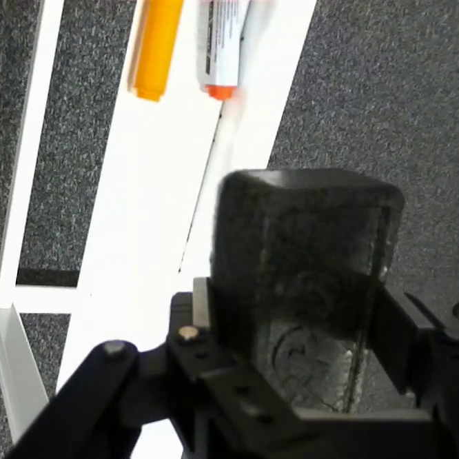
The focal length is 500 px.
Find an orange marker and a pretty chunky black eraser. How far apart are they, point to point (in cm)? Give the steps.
Orange marker: pixel (159, 52), depth ≈ 24.5 cm
Pretty chunky black eraser: pixel (307, 255), depth ≈ 14.5 cm
Offset in the image plane ≈ 11.1 cm
Depth offset = 24.5 - 14.5 = 10.0 cm
Distance = √(offset in the image plane² + depth offset²) = √(11.1² + 10.0²) = 14.9 cm
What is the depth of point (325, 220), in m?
0.143
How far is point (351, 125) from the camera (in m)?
1.253
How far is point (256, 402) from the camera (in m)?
0.093
